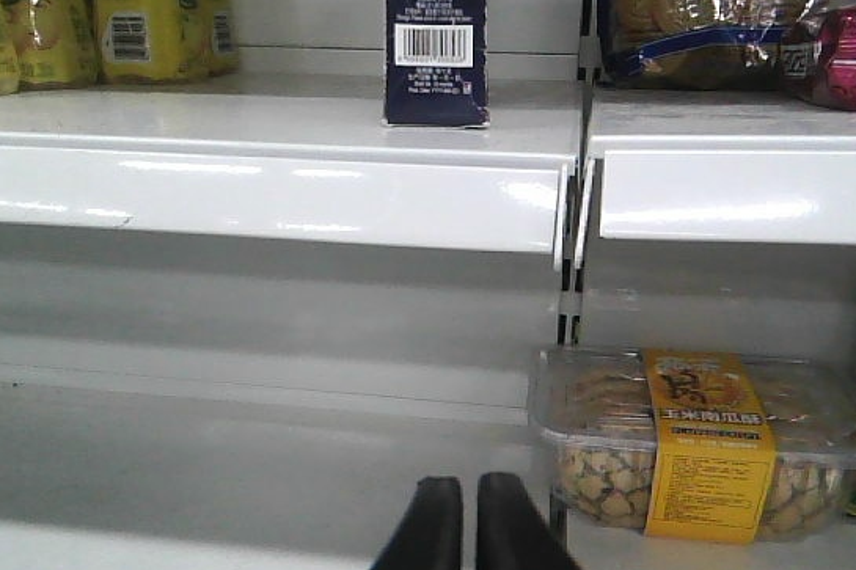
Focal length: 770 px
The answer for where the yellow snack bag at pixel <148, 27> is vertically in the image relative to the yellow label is up.
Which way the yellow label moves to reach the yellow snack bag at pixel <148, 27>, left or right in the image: left.
